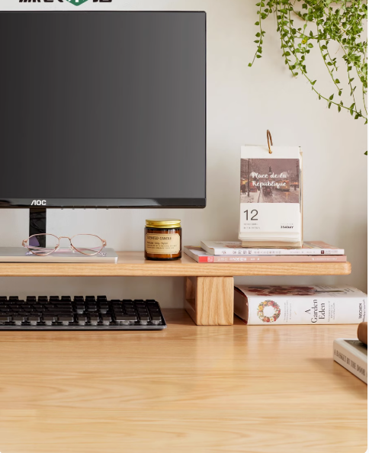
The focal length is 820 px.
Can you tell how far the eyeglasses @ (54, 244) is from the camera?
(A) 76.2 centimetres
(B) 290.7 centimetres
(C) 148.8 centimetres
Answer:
(C)
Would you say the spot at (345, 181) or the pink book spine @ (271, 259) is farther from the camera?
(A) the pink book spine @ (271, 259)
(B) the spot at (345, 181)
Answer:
(B)
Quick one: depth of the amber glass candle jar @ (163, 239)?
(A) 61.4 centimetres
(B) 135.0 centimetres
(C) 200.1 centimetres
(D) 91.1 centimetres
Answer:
(B)
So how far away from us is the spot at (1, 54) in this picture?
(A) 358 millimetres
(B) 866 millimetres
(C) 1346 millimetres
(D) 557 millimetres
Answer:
(C)
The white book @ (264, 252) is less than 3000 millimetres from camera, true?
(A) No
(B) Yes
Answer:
(B)
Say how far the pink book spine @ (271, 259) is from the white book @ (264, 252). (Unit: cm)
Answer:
1.9 centimetres
